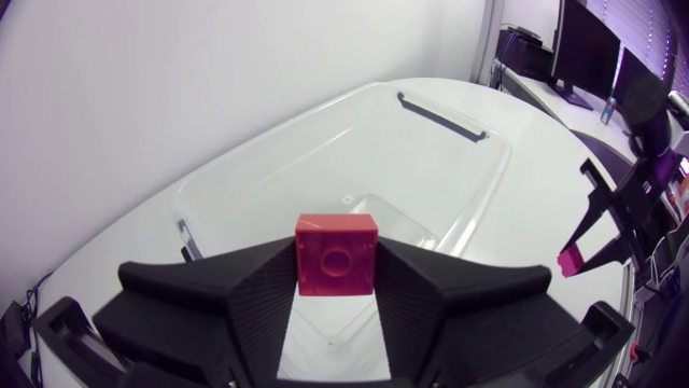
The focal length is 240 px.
range to the point at <296, 266>: 9 cm
range to the point at <494, 23>: 60 cm
range to the red brick at <336, 253>: 9 cm
range to the point at <139, 254>: 30 cm
range to the point at <253, 38>: 40 cm
